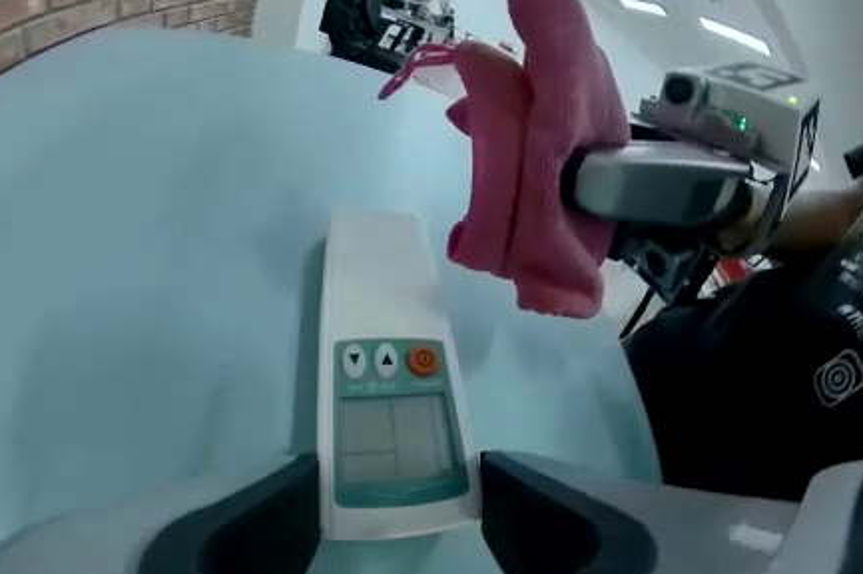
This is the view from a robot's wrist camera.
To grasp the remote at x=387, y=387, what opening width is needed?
5.0 centimetres.
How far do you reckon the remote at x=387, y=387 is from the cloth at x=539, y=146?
9.5 centimetres.
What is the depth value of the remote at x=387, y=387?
10.0 centimetres.
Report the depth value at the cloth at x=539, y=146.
8.7 centimetres.
